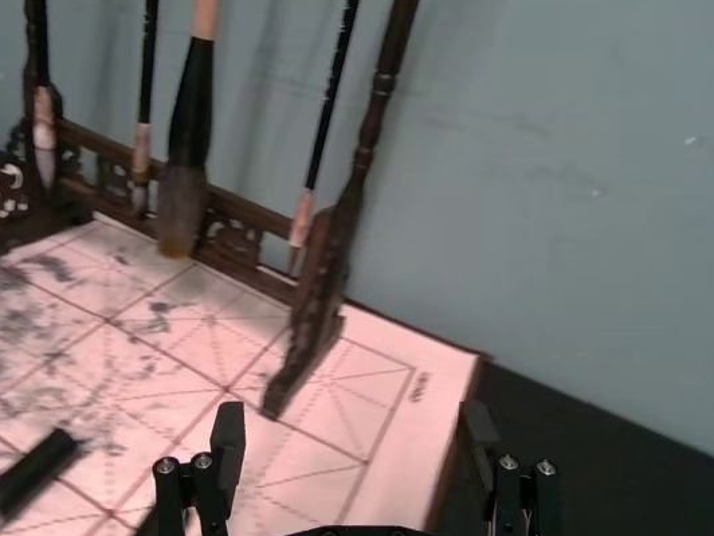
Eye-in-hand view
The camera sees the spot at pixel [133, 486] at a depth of 0.265 meters.
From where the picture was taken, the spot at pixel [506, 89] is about 0.358 meters away.
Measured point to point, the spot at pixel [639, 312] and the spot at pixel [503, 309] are 0.093 meters apart.
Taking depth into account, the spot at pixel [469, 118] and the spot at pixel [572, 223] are 0.104 meters apart.
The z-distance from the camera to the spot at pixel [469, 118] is 0.373 meters.
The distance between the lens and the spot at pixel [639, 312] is 0.390 meters.
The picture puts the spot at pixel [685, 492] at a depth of 0.355 meters.
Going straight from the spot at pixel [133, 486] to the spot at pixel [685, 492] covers 0.338 meters.
